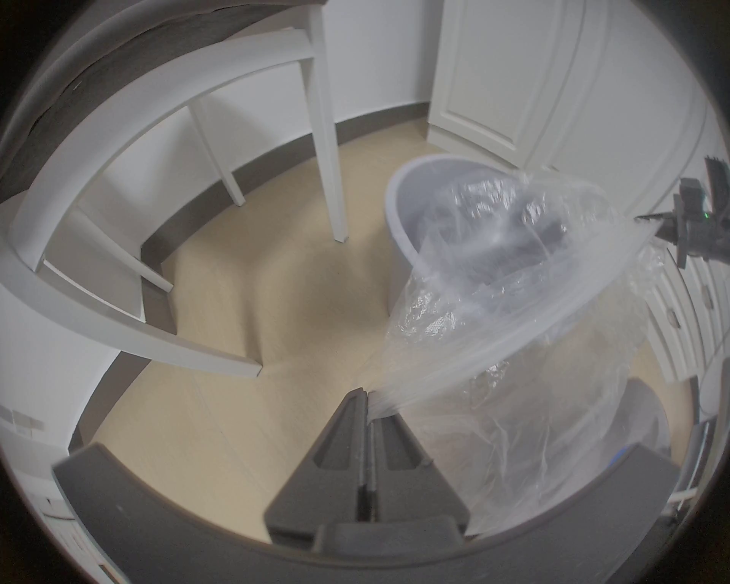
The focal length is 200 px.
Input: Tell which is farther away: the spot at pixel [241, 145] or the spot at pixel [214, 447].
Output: The spot at pixel [241, 145]
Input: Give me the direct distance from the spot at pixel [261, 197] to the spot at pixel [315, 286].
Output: Roughly 15.2 in
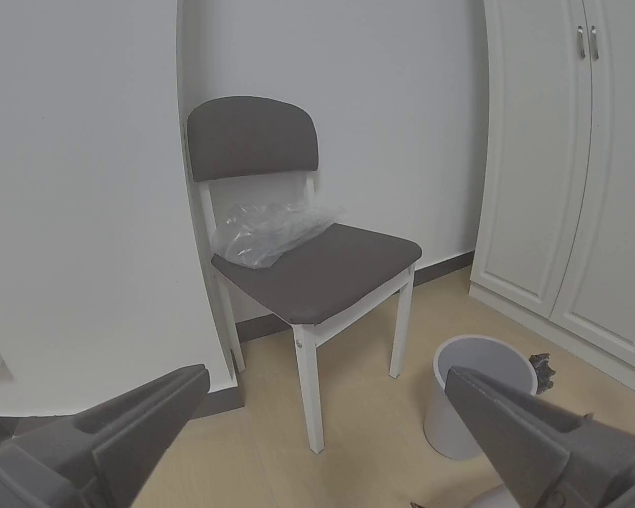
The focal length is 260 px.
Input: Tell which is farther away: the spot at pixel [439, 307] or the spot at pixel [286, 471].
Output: The spot at pixel [439, 307]
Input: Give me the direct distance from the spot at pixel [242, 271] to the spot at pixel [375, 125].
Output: Roughly 28.6 in
